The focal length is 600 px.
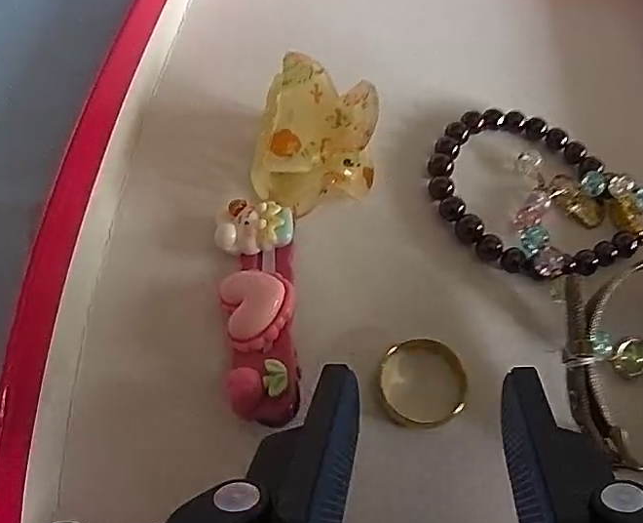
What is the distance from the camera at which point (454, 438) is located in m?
0.14

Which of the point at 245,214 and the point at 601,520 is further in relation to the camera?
the point at 245,214

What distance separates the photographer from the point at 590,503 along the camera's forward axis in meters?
0.07

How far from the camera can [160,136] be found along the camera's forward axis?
6.91 inches

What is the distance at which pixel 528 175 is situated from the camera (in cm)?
17.9

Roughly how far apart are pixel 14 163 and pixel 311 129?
0.09m

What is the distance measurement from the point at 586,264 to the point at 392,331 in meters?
0.06

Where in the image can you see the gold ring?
(425, 380)

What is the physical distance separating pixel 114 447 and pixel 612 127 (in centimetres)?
18.9

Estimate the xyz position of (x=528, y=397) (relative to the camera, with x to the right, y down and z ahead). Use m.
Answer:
(0.037, 0.025, 0.103)

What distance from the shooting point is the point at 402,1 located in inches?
8.48

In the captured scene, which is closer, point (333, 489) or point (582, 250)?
point (333, 489)

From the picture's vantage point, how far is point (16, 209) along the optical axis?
0.503 feet

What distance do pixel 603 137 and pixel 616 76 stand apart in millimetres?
37

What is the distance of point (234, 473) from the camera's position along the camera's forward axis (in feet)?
0.43

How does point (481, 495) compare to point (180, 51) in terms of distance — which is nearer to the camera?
point (481, 495)

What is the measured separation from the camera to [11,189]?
0.15 metres

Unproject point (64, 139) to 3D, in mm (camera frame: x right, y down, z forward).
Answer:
(-78, -35, 166)
